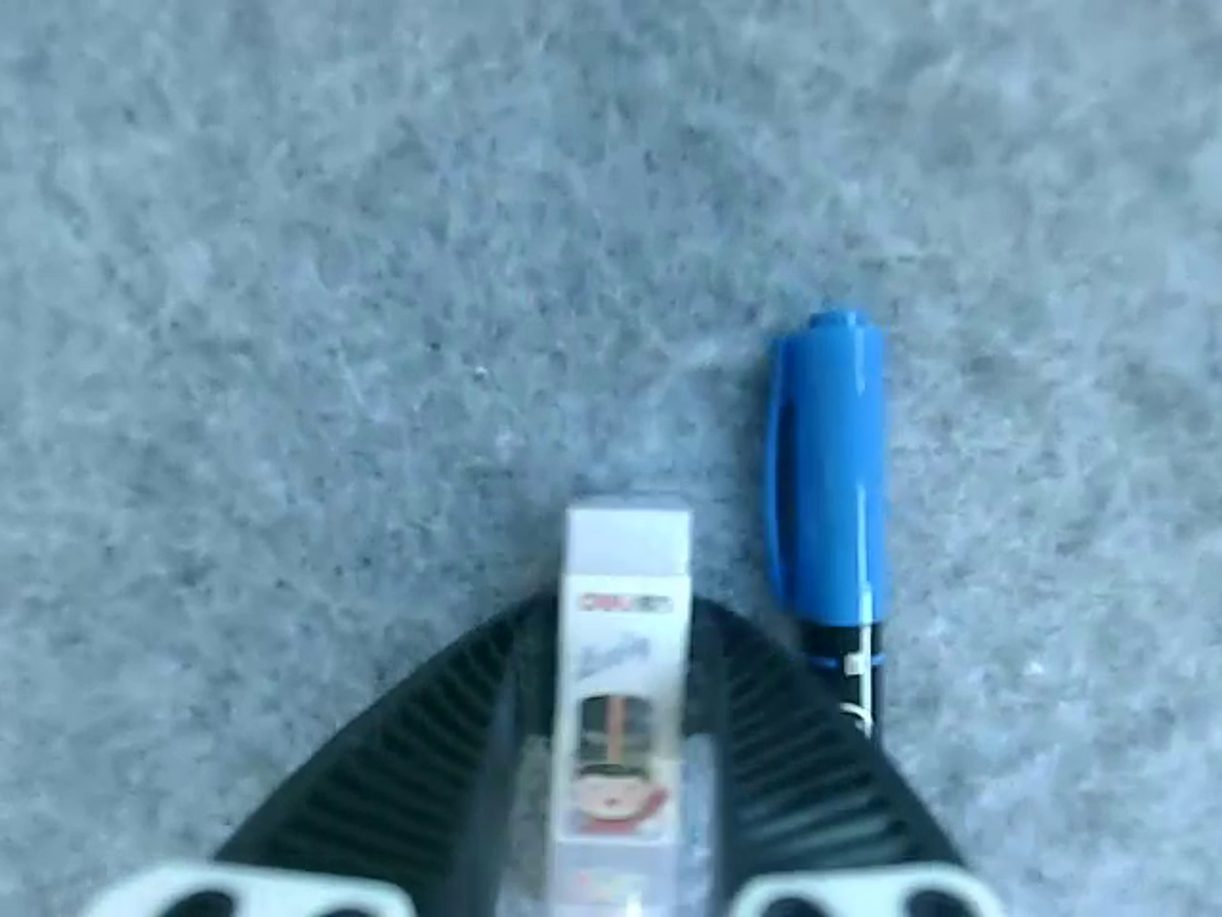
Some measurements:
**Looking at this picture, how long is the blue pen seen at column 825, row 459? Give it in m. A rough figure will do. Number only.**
0.05

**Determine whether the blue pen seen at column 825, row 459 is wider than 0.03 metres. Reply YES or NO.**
NO

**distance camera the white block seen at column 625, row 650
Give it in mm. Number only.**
106

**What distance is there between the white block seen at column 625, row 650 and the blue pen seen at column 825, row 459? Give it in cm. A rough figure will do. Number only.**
4

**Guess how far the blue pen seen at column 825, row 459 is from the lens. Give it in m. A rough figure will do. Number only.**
0.11

